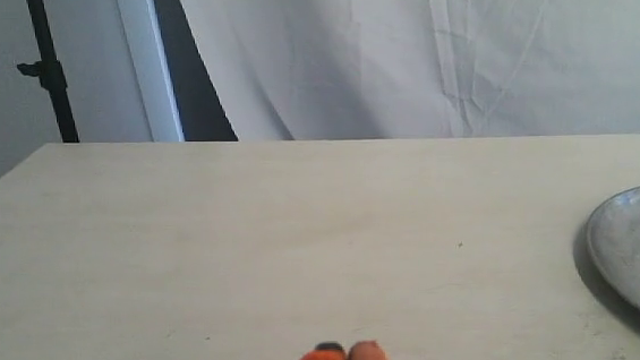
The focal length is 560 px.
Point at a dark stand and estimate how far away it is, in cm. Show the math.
Pixel: (51, 67)
Opposite edges: (22, 73), (59, 63)
Span in pixels = √((59 - 22)² + (73 - 63)²) = 38 px
Physical span ≈ 4.4 cm
Distance from the camera = focal length × physical span / span in pixels = 560 × 4.4 / 38 = 64.8 cm
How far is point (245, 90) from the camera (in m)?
0.767
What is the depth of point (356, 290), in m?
0.418
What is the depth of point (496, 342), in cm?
36.8
